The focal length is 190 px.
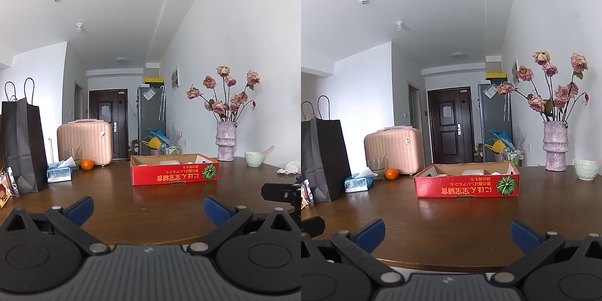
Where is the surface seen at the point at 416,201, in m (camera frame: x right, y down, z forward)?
(-0.109, 0.156, 0.578)

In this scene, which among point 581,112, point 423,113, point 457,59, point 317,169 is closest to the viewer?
point 317,169

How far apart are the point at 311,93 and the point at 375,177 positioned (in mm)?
3701

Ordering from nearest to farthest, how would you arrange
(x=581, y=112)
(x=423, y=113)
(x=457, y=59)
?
1. (x=581, y=112)
2. (x=457, y=59)
3. (x=423, y=113)

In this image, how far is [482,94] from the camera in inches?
131.95

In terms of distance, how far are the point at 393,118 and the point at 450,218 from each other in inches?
115.82

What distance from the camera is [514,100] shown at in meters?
2.924

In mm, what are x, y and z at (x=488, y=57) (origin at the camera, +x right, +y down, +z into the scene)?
(792, -2056, 3837)

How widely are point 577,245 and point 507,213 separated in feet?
1.297

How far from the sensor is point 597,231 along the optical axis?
0.288 meters

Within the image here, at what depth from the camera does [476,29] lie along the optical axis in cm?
279.3

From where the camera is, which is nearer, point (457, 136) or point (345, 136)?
point (345, 136)

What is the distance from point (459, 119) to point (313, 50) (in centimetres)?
394.4

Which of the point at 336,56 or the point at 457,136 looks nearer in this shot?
the point at 336,56

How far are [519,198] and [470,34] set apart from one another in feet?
10.907

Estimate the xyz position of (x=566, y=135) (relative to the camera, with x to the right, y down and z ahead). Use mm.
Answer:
(545, -86, 798)

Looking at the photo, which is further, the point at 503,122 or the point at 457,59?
the point at 457,59

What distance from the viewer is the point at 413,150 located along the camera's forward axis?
36.64 inches

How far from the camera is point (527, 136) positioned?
88.66 inches

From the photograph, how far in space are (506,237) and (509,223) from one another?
0.060 meters

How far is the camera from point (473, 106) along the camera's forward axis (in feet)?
16.683

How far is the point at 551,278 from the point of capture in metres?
0.047

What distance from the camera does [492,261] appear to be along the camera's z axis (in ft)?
0.867
